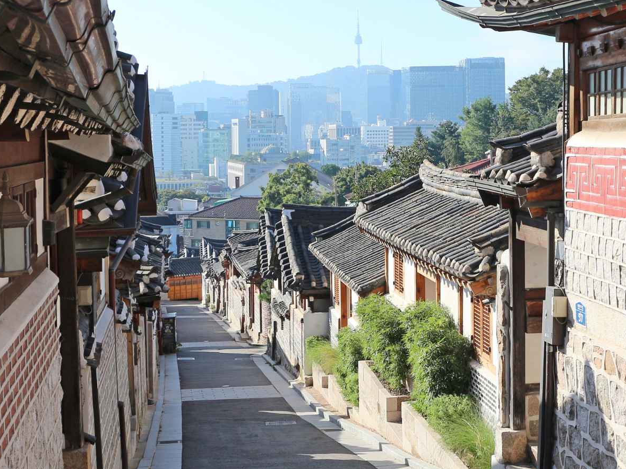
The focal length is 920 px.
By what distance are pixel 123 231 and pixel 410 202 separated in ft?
37.5

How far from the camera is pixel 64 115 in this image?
16.6ft

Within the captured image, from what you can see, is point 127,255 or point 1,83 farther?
point 127,255

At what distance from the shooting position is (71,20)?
2737mm

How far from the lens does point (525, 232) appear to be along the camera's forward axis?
11888 mm

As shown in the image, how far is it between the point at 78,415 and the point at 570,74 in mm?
6593

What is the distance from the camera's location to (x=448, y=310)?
16986 millimetres

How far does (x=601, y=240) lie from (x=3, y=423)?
5.97 meters

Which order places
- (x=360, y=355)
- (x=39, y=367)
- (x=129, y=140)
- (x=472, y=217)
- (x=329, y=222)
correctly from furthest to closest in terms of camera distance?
(x=329, y=222)
(x=360, y=355)
(x=472, y=217)
(x=129, y=140)
(x=39, y=367)

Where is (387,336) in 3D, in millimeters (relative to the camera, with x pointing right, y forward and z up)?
(1533, 18680, -2080)

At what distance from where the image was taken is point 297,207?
36047 mm

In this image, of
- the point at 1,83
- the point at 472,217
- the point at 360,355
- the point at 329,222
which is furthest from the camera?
the point at 329,222

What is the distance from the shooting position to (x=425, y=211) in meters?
20.6

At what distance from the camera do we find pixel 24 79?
10.5 feet

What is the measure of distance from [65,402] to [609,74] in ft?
22.4

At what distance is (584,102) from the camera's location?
31.5 feet

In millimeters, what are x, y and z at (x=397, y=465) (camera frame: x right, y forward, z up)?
(1536, 16599, -4205)

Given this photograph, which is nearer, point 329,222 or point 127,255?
point 127,255

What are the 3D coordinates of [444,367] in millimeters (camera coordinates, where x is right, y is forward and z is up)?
(2300, 15903, -2333)

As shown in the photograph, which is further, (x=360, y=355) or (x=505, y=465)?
(x=360, y=355)

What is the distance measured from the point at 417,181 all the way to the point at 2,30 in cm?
2269

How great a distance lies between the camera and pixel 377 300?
20.7 metres

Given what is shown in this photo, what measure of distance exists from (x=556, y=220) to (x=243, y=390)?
70.0 feet
